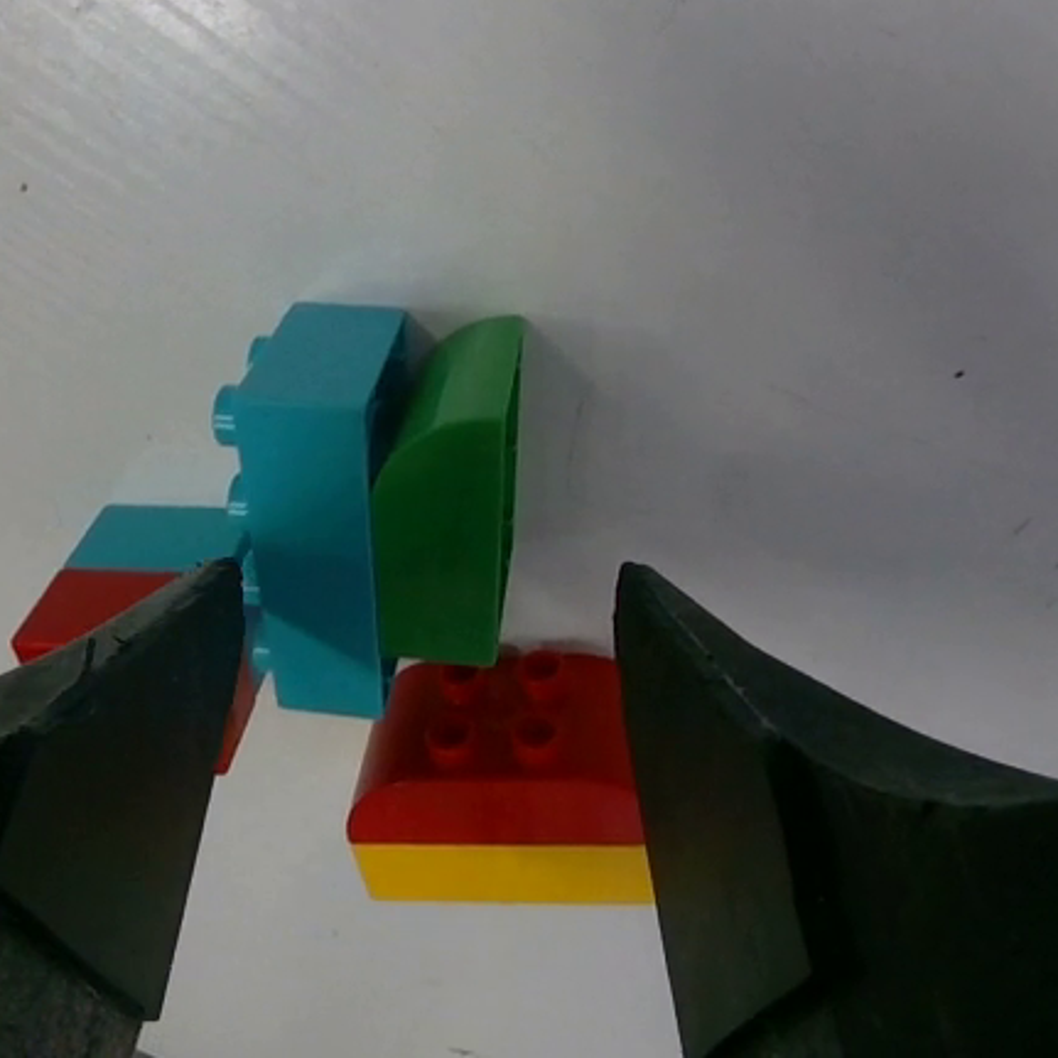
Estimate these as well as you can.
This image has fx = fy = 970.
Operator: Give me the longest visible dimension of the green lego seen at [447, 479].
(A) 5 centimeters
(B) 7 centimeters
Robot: (A)
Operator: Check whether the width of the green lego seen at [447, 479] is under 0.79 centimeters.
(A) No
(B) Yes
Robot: (A)
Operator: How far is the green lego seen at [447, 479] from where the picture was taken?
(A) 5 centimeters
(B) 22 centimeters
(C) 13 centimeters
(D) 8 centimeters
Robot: (C)
